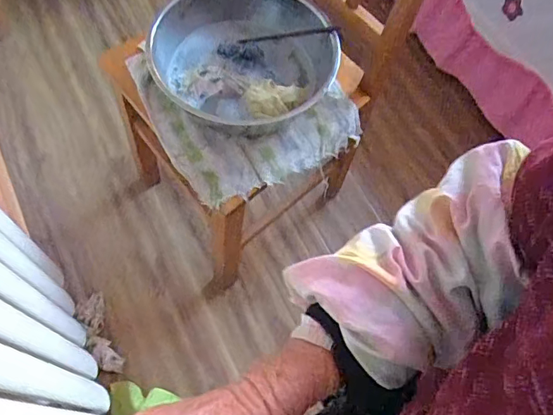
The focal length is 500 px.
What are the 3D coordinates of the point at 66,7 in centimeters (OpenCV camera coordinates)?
(-68.8, -65.5, 162.3)

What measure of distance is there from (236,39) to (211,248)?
0.550 m

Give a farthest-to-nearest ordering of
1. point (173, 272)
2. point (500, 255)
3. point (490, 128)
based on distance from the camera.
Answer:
point (490, 128) > point (173, 272) > point (500, 255)

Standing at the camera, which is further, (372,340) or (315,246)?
(315,246)

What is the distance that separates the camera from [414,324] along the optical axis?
0.285 metres

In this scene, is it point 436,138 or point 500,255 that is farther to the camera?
point 436,138

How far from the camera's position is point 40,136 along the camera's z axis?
53.68 inches

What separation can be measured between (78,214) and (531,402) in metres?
1.260

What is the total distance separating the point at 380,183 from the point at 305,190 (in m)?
0.384

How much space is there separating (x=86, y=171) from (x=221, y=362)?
24.43 inches

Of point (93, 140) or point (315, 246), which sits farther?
point (93, 140)

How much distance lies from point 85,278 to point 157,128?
53.6 centimetres

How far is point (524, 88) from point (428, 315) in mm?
1051

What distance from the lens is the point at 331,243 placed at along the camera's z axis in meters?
1.276

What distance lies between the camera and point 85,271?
122.6 centimetres

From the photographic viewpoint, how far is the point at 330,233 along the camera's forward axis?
1294mm

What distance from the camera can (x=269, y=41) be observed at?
89.2cm

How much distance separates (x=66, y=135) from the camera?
1.362m

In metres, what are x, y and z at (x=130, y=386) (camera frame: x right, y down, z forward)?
(-0.320, 0.392, 1.085)

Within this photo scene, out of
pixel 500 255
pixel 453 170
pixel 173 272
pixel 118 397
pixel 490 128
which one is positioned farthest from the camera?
pixel 490 128

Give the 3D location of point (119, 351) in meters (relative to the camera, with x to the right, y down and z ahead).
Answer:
(-0.357, 0.326, 1.125)

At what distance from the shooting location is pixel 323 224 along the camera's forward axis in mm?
1300

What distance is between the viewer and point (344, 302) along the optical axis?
288mm
